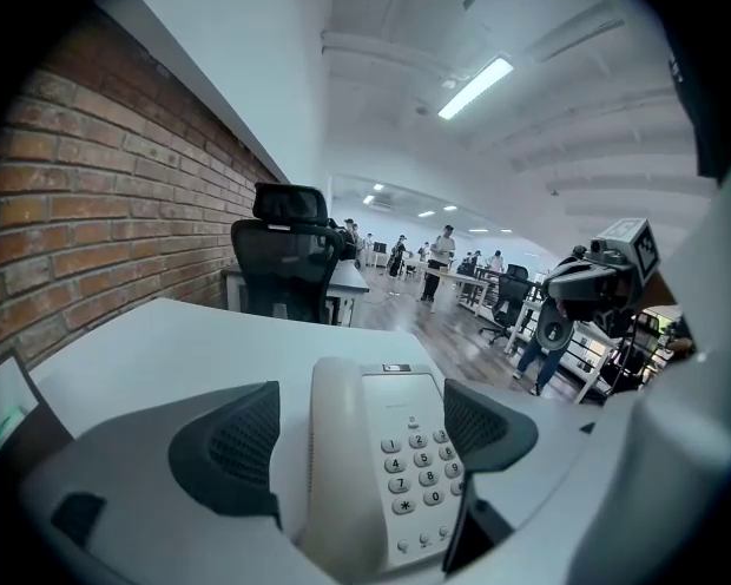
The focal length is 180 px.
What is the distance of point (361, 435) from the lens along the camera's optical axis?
12.2 centimetres

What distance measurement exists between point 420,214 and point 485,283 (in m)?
3.03

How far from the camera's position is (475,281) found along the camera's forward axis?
10.745 ft

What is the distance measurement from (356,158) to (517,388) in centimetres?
383.3

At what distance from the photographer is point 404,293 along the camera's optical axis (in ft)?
14.17

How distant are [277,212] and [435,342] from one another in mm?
2110

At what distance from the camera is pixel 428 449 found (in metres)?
0.14

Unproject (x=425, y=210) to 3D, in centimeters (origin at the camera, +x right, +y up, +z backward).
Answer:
(183.1, 252.7, -505.5)

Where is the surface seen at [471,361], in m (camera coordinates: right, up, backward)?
(1.172, -0.765, -1.738)

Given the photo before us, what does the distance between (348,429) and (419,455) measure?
0.267 feet

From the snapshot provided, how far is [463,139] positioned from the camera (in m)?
2.53

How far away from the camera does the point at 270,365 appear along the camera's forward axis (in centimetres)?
27.8

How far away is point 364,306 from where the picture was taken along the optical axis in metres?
2.98

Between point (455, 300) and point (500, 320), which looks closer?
point (500, 320)

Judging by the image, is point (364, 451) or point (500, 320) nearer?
point (364, 451)

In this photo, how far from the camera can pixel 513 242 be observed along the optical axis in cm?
431.7

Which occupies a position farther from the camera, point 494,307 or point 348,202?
point 348,202

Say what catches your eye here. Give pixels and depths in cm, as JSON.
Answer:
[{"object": "black office chair", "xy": [284, 268], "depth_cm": 76.8}]
